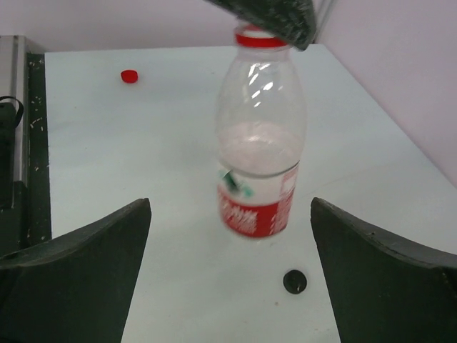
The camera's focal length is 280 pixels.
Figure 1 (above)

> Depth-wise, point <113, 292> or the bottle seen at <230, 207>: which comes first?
point <113, 292>
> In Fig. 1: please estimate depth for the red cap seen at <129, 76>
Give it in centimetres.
55.1 centimeters
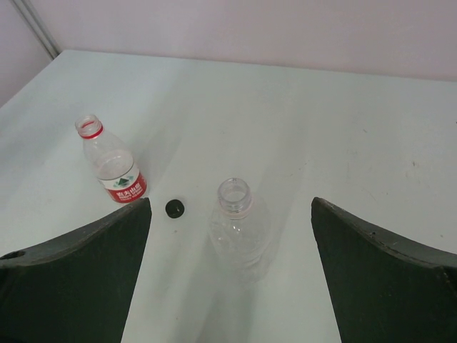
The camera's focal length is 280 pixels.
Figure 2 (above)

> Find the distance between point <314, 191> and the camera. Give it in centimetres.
45.4 centimeters
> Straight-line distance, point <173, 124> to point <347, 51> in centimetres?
40.1 centimeters
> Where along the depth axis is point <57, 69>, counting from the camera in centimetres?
76.4 centimeters
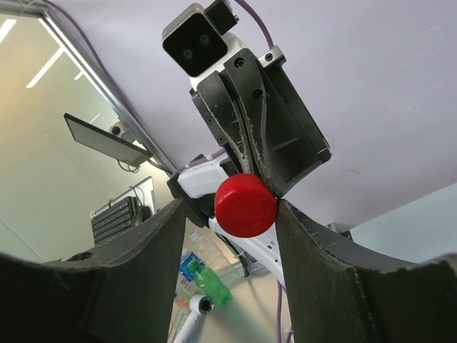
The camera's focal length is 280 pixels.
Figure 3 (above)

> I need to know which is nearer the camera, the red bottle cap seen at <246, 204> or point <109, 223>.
the red bottle cap seen at <246, 204>
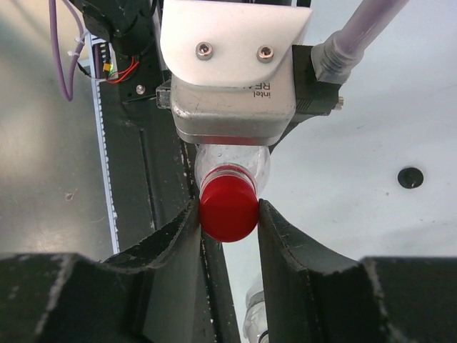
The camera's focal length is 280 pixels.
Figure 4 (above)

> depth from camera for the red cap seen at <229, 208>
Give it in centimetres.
13.2 centimeters
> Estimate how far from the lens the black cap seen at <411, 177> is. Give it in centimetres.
38.7 centimeters
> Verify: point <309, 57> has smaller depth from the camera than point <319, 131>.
yes
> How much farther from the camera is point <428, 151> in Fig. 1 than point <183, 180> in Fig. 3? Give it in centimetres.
8.3 centimeters
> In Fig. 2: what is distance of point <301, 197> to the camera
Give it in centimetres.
45.1 centimeters
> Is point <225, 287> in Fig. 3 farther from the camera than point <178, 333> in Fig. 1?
yes
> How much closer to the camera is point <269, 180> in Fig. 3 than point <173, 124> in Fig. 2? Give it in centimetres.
44.3 centimeters
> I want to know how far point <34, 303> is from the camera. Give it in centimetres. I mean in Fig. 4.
3.1 centimeters
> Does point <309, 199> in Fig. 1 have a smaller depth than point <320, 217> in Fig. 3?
yes
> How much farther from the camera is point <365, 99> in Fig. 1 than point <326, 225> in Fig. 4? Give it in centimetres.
27.3 centimeters
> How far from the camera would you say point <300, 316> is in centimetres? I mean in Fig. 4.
6.0 centimeters
